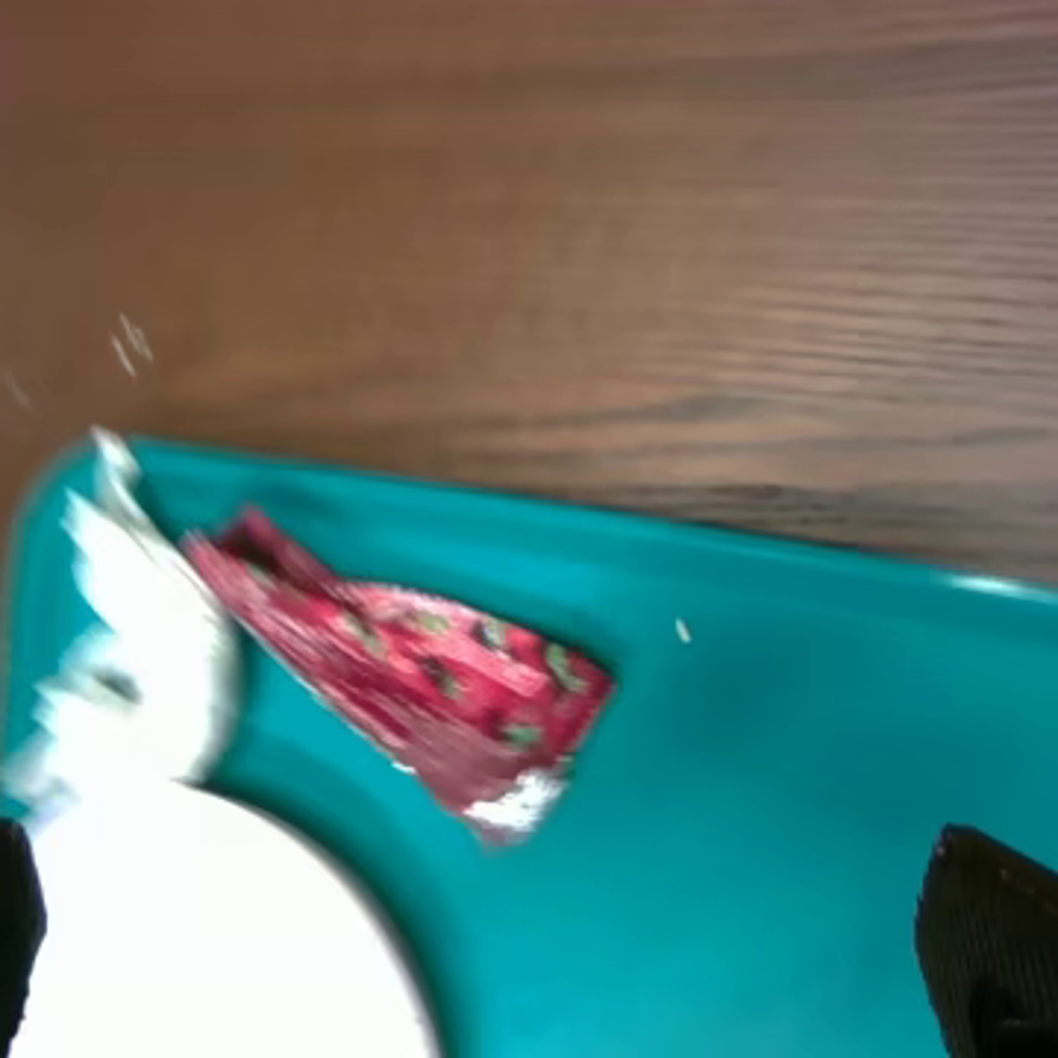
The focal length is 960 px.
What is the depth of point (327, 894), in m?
0.294
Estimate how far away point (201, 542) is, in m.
0.299
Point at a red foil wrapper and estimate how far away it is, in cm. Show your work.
Location: (471, 695)
Edge pixels: (206, 582), (568, 764)
Apparent size = sqrt((568 - 206)^2 + (764 - 582)^2) = 405 px
Physical size ≈ 12.3 cm
Distance = focal length * physical size / apparent size = 960 * 12.3 / 405 = 29.2 cm
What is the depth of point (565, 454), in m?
0.282
